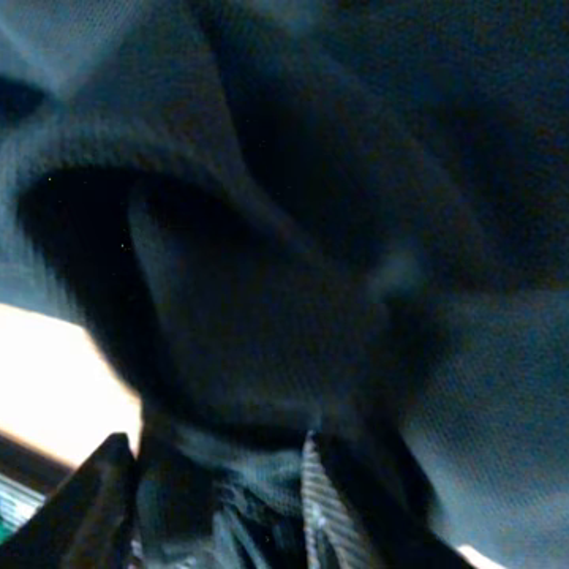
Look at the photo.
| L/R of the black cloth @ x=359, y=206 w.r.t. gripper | Right |
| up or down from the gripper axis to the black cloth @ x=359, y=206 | Up |
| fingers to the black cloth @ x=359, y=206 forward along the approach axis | 3.0 cm |
